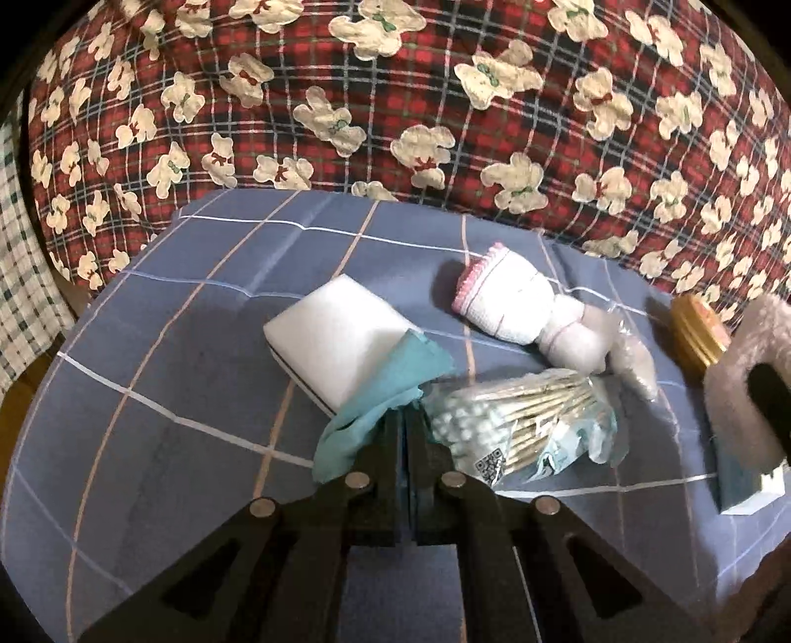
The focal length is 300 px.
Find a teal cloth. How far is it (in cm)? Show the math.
Location: (375, 395)
Edges: (313, 463), (437, 343)
Span in pixels = √((437 − 313)² + (463 − 343)²) = 173 px
Physical span ≈ 7.1 cm
Depth = focal length × physical span / span in pixels = 300 × 7.1 / 173 = 12.3 cm
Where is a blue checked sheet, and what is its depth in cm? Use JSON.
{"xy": [197, 346], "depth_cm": 14.5}
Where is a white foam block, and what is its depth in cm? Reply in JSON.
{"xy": [336, 341], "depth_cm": 13.4}
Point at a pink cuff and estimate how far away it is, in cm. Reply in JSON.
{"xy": [509, 307], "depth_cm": 17.2}
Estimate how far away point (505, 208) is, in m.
0.290
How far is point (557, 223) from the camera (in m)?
0.292
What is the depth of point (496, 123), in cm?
21.3
